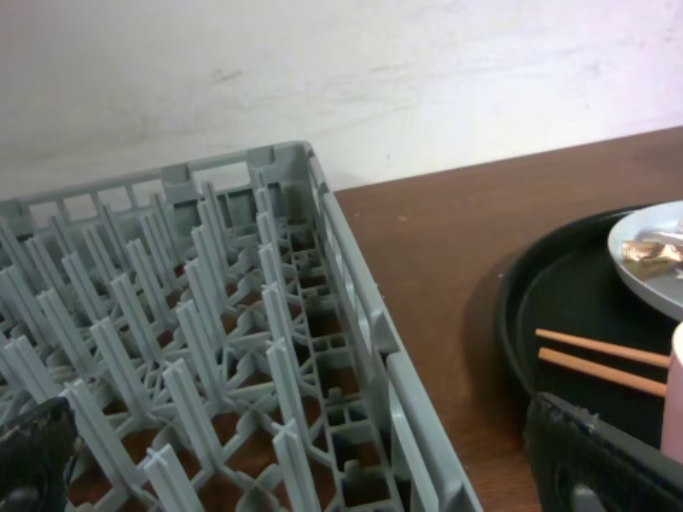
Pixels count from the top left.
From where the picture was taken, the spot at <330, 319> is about 381 millimeters away.
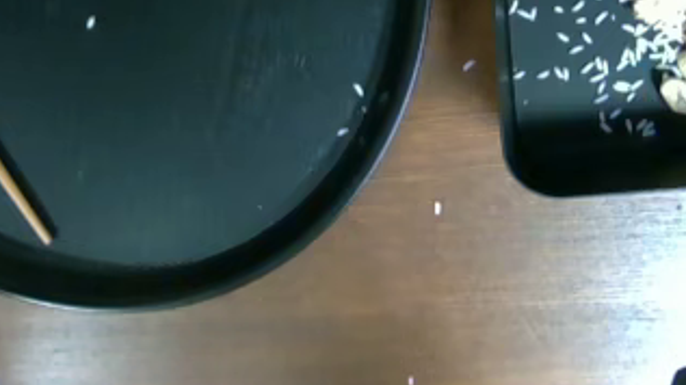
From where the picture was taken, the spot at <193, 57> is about 347 millimeters away.
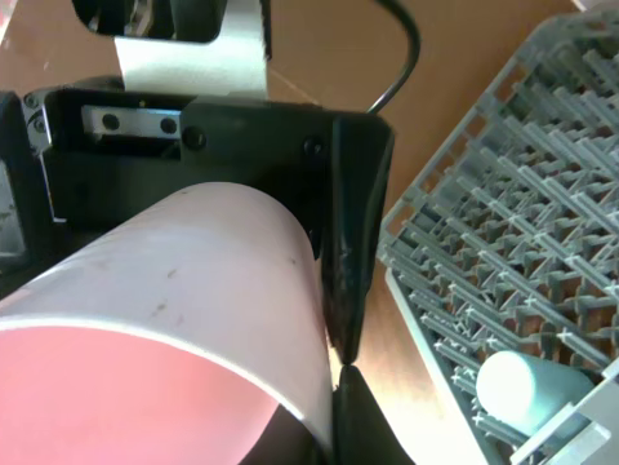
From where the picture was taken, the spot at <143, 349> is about 111 millimeters away.
